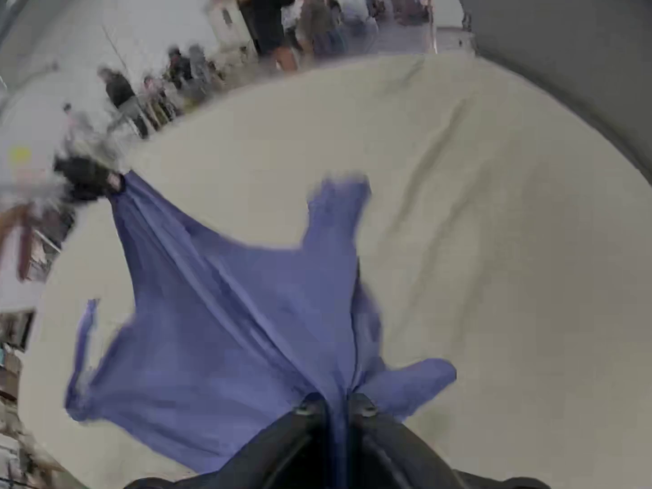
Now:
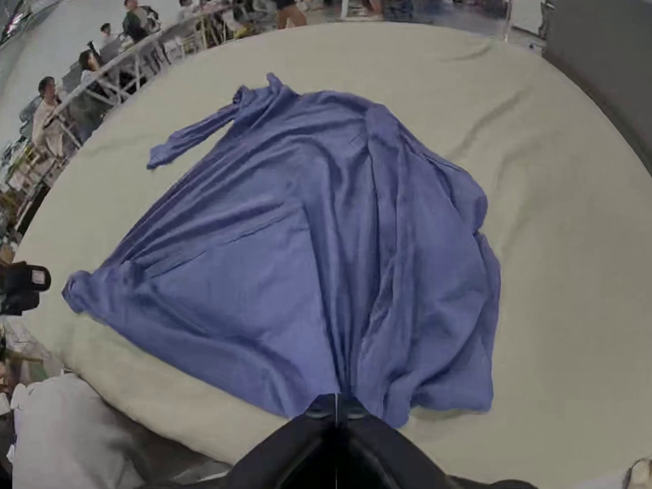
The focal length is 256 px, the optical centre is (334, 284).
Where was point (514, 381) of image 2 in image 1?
[494, 467]
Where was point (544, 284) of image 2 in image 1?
[514, 362]
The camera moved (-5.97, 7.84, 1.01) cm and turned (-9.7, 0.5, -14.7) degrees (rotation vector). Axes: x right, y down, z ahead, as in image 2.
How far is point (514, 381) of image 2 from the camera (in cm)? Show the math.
In image 1: (494, 467)
Lens distortion: too large to triangulate
Depth by eye ≈ 17.8 cm
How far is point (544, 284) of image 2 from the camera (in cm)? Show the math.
In image 1: (514, 362)
Lens distortion: too large to triangulate
Depth by eye ≈ 19.7 cm
